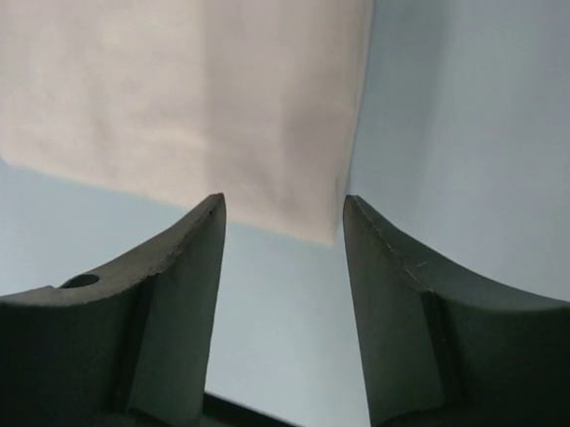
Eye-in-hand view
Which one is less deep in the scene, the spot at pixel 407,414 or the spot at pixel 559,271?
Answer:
The spot at pixel 407,414
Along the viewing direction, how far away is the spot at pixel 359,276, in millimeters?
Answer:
Approx. 131 mm
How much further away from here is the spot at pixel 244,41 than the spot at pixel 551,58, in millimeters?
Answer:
Approx. 38 mm
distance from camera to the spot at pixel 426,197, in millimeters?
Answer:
Approx. 181 mm
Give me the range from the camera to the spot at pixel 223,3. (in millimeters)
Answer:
Approx. 177 mm
